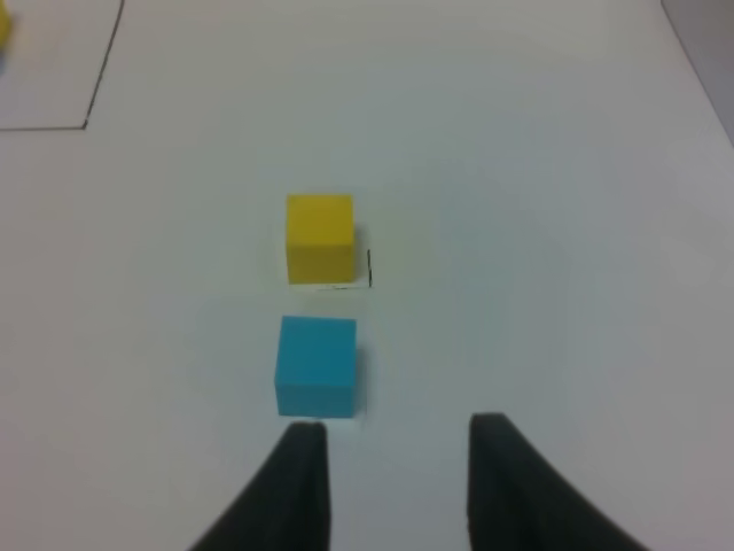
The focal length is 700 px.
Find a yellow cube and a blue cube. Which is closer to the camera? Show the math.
Yellow cube: pixel (319, 238), depth ≈ 41.3 cm
Blue cube: pixel (318, 365), depth ≈ 36.4 cm
Depths: 36.4 < 41.3
Closer: blue cube
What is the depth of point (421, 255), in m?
0.464
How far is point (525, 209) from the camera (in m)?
0.496
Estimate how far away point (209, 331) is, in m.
0.418
